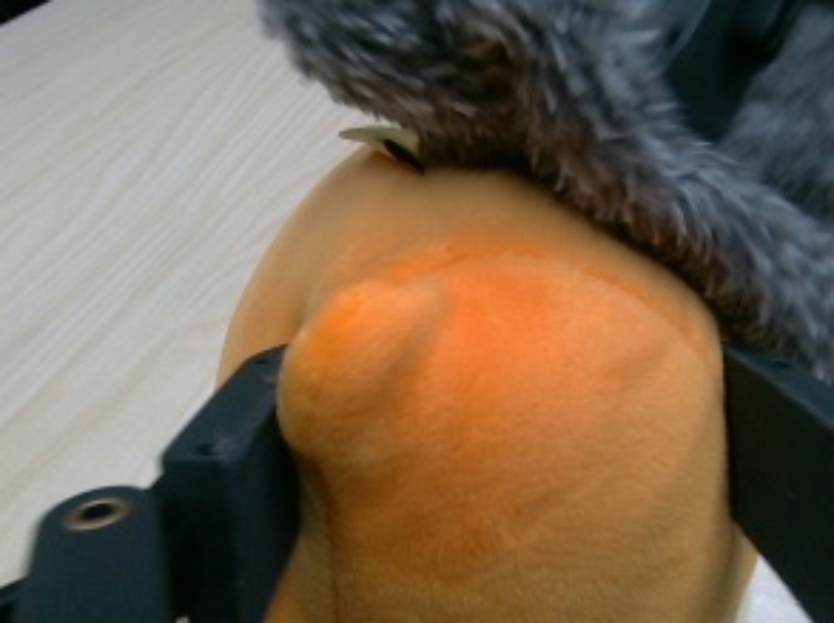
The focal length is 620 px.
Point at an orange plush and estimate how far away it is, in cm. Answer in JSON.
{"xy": [522, 550], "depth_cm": 7.2}
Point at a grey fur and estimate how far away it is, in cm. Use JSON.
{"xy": [570, 64], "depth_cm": 7.6}
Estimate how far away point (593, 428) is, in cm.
7.3
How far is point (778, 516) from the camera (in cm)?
7.7
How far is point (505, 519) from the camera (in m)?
0.072
